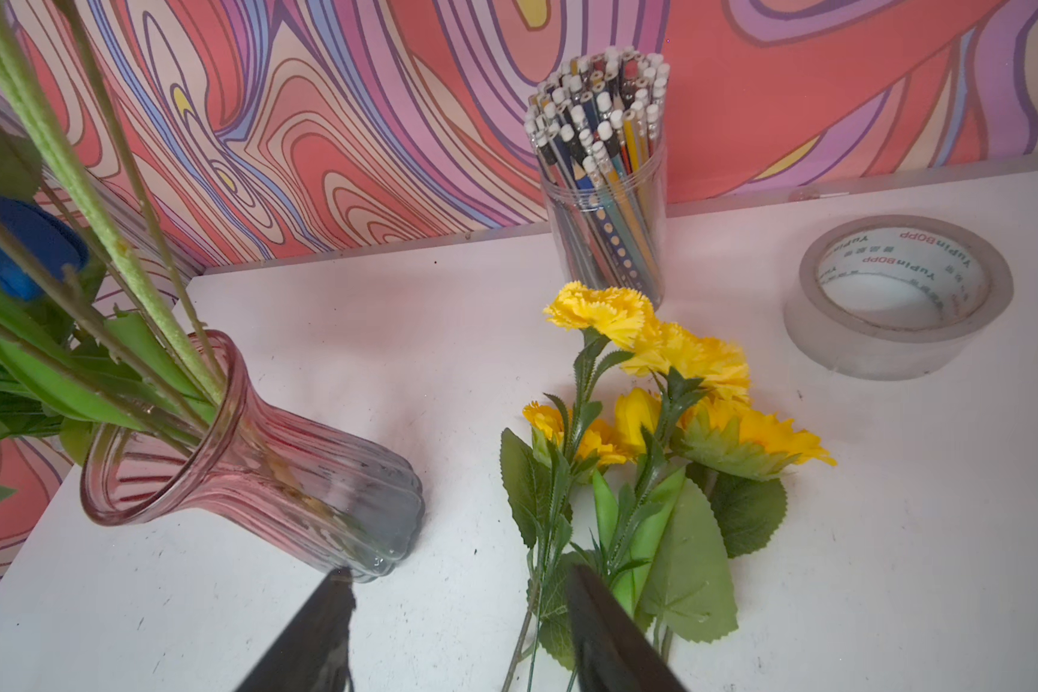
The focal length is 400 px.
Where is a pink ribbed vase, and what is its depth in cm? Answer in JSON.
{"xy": [315, 487], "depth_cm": 26.6}
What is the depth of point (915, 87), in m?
0.31
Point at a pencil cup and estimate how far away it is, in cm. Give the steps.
Position in the image: (607, 220)
Edges: (550, 224), (664, 225)
Span in pixels = √((664 - 550)² + (225 - 224)²) = 114 px
Real span ≈ 8.5 cm
Depth = focal length · real span / span in pixels = 400 · 8.5 / 114 = 29.8 cm
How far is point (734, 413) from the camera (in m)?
0.24
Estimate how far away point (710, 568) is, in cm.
24.2
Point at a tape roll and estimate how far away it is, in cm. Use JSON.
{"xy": [902, 283], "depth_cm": 29.7}
